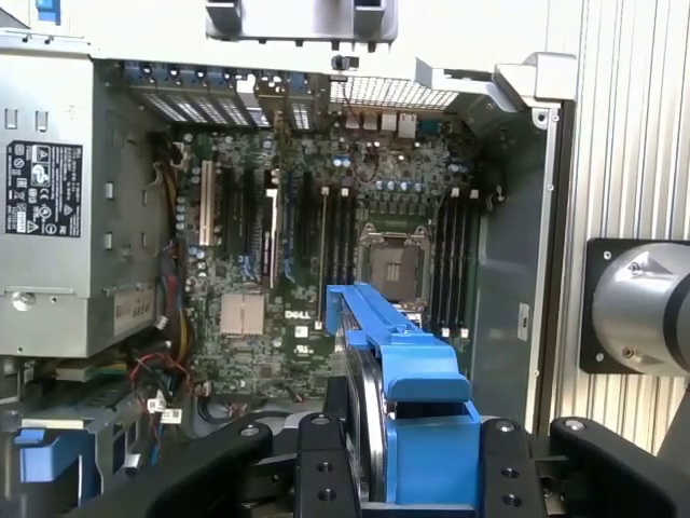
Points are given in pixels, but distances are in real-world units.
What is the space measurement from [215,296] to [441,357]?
370 mm

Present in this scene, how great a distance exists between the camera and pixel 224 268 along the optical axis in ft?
1.450

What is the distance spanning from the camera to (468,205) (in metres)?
0.449

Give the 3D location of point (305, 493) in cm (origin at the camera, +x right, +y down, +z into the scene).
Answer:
(-0.7, 4.2, 7.5)

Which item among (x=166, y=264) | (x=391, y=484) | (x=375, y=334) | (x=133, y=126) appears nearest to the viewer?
(x=391, y=484)

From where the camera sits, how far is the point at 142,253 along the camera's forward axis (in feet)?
1.244

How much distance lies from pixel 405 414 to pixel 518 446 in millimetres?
26

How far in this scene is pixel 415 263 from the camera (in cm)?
45.2

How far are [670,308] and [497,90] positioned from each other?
27.3cm

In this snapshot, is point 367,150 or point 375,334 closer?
point 375,334

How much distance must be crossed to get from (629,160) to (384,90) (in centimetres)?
33.6

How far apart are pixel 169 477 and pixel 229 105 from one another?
0.336 m

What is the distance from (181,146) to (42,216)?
15.7cm

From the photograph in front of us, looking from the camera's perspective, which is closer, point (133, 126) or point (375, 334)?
point (375, 334)

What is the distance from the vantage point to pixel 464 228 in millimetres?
453

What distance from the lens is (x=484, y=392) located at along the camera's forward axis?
0.431 metres

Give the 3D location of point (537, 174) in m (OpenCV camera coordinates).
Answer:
(0.145, -0.066, 0.320)

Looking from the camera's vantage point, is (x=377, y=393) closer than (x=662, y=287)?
Yes

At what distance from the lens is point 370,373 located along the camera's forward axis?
121mm

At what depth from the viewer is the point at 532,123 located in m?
0.315

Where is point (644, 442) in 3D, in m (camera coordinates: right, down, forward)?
(0.364, 0.222, 0.511)

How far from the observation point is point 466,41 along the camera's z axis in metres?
0.467

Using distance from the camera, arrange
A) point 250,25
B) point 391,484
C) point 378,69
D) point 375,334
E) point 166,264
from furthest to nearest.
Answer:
point 250,25
point 166,264
point 378,69
point 375,334
point 391,484
